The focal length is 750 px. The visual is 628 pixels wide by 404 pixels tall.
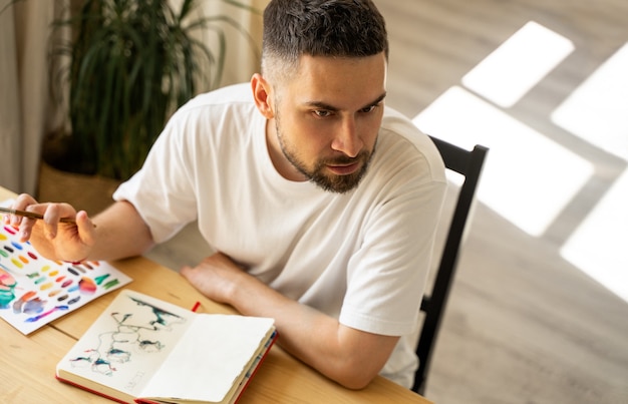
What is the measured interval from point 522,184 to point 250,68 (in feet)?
3.87

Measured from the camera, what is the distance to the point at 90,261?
1453mm

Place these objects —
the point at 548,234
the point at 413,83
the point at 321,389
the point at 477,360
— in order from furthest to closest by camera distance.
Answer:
the point at 413,83 → the point at 548,234 → the point at 477,360 → the point at 321,389

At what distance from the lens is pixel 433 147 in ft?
4.61

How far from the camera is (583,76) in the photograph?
362cm

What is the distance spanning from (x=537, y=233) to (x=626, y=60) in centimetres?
140

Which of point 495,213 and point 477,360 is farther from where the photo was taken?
point 495,213

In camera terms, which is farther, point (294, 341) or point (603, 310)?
point (603, 310)

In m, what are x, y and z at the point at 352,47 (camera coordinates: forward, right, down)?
(1.20, 0.06, -0.25)

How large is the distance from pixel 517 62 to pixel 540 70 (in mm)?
123

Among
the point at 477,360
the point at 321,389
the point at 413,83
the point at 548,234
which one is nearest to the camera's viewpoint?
the point at 321,389

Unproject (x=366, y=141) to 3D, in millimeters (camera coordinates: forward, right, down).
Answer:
(1280, 89, -102)

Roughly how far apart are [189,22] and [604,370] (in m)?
1.87

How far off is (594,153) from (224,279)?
2.25 m

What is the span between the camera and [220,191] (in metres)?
1.50

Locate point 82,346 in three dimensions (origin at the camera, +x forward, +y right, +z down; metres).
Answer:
(1.26, -0.39, 0.24)

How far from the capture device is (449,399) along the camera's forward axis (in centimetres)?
224

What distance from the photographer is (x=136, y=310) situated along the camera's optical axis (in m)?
1.35

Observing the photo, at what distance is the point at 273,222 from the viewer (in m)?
1.49

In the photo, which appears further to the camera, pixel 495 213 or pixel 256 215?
pixel 495 213

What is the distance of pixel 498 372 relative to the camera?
92.4 inches

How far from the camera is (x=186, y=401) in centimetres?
116

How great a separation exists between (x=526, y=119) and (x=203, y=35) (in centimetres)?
151
